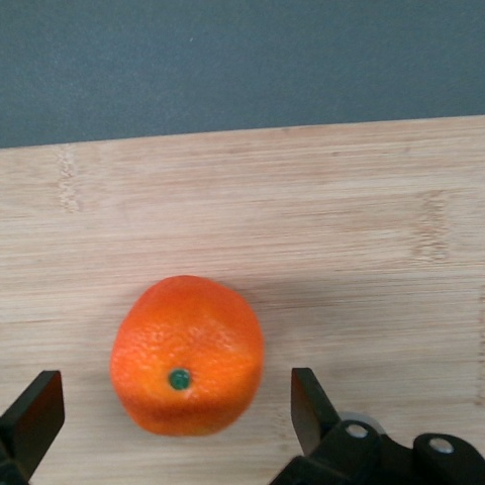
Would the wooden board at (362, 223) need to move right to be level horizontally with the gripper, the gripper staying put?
No
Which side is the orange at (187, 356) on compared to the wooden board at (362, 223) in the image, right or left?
Left
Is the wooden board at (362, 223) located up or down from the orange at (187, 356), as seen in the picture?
Up
